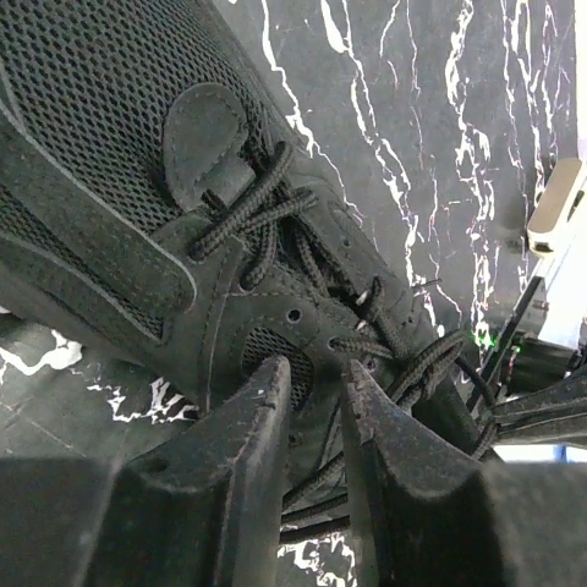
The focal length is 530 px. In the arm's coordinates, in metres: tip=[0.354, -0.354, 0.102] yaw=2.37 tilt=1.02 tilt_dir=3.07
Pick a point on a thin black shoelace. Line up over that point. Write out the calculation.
Thin black shoelace: at (259, 213)
Where the gripper would land: (312, 361)
Gap right in the image ~ -0.013 m
Gap up in the image ~ 0.042 m
Image right, in the arm's axes = (cos(yaw), sin(yaw)) = (cos(2.37), sin(2.37)) = (-0.717, 0.697)
Image up, in the arm's axes = (-sin(yaw), cos(yaw)) = (-0.697, -0.717)
Move = gap right * image right + gap up * image up = -0.013 * (-0.717, 0.697) + 0.042 * (-0.697, -0.717) = (-0.020, -0.039) m
Goal = tip + move = (0.354, -0.354) + (-0.020, -0.039) = (0.334, -0.393) m
Distance to move = sqrt((-0.020)**2 + (-0.039)**2) = 0.044 m
Lined up to begin with (within 0.02 m)? 0.044 >= 0.02, so no
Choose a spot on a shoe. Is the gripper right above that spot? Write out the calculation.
Shoe: at (72, 140)
Where the gripper would land: (312, 361)
Gap right in the image ~ -0.053 m
Gap up in the image ~ 0.060 m
Image right, in the arm's axes = (cos(yaw), sin(yaw)) = (cos(2.37), sin(2.37)) = (-0.717, 0.697)
Image up, in the arm's axes = (-sin(yaw), cos(yaw)) = (-0.697, -0.717)
Move = gap right * image right + gap up * image up = -0.053 * (-0.717, 0.697) + 0.060 * (-0.697, -0.717) = (-0.004, -0.080) m
Goal = tip + move = (0.354, -0.354) + (-0.004, -0.080) = (0.350, -0.434) m
Distance to move = sqrt((-0.004)**2 + (-0.080)**2) = 0.080 m
Lined up (within 0.02 m)? 0.080 >= 0.02, so no
